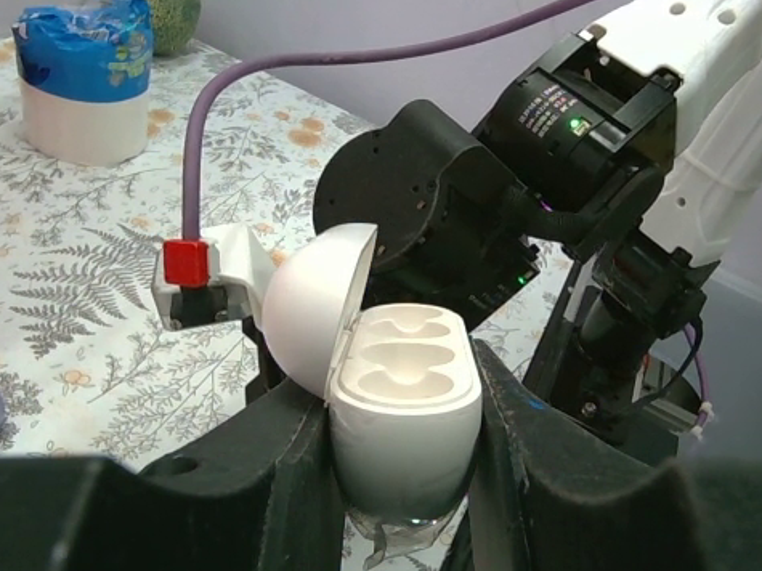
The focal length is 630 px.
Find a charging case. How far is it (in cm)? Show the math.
Position in the image: (392, 368)
Endpoints: (314, 239), (454, 504)
Apparent span = √((454 - 314)² + (504 - 239)²) = 300 px
Actual span ≈ 4.9 cm
Depth = focal length · actual span / apparent span = 630 · 4.9 / 300 = 10.3 cm
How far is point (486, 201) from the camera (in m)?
0.25
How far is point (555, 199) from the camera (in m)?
0.28
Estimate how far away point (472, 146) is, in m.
0.22
